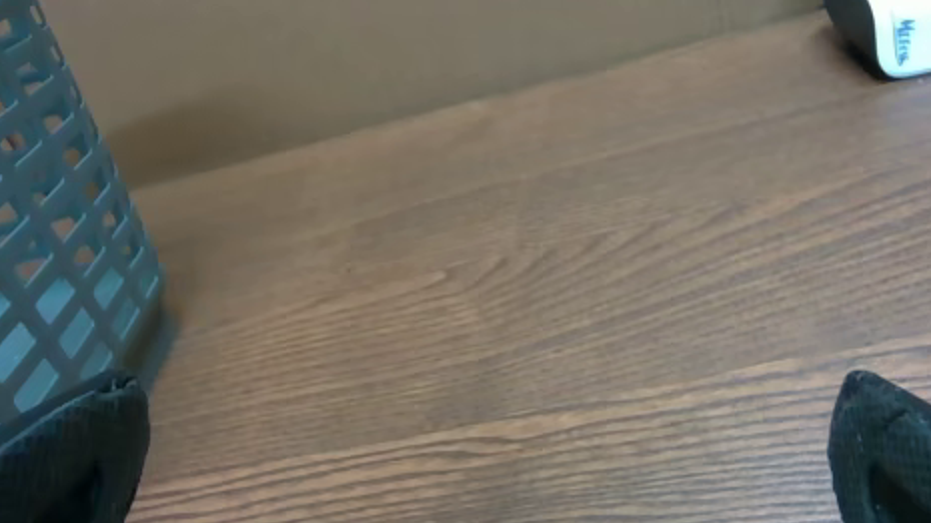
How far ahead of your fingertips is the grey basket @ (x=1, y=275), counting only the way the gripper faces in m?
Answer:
0.168m
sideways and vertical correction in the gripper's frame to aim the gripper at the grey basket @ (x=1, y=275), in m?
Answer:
Left 0.215m, down 0.094m
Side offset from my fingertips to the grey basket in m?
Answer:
Left 0.215m
